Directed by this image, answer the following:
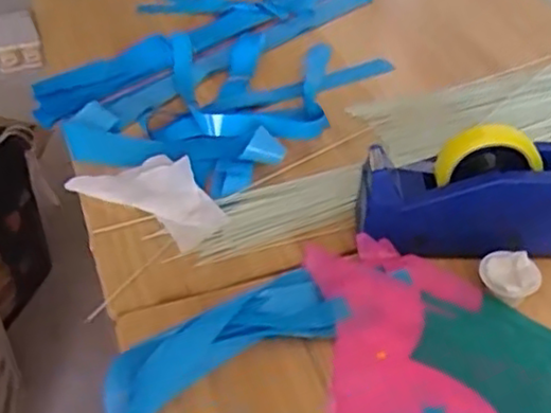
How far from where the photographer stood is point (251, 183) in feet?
2.614

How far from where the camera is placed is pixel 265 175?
804mm

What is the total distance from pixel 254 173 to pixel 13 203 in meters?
0.620

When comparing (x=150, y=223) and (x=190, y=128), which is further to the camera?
(x=190, y=128)

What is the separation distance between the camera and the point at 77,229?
1.443 meters

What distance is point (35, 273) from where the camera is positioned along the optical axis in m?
1.318

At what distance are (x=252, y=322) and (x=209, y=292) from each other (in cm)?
7.3

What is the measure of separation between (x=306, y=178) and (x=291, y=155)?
0.039 m

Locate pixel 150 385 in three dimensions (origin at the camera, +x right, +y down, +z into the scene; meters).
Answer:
(-0.104, 0.149, 0.598)

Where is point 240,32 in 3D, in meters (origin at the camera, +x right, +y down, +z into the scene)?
(-0.054, -0.267, 1.096)

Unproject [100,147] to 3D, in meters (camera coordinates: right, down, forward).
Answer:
(-0.216, -0.072, 0.885)

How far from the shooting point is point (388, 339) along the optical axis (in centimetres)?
61.0

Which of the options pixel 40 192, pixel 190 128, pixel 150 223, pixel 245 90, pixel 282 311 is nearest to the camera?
pixel 282 311

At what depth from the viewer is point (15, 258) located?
4.204 feet

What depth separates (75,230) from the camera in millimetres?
1444

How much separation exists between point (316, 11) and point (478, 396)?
0.749 meters

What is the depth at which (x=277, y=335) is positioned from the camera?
24.55 inches

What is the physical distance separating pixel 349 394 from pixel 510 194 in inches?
9.30

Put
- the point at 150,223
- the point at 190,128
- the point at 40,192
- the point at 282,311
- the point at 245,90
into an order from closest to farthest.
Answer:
the point at 282,311
the point at 150,223
the point at 190,128
the point at 245,90
the point at 40,192

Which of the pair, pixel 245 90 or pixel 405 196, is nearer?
pixel 405 196

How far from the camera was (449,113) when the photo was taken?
2.958 ft

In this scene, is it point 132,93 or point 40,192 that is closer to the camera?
point 132,93

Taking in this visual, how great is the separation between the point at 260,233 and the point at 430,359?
22.7cm
